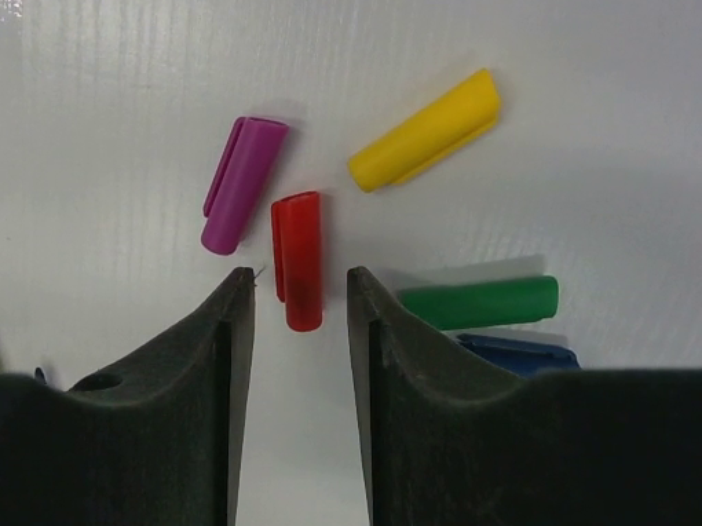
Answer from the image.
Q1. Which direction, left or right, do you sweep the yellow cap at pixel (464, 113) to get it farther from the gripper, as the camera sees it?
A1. right

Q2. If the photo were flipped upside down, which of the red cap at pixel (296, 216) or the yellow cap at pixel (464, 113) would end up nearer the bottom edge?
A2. the yellow cap

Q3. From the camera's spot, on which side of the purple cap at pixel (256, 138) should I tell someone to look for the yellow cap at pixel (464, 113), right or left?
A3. right

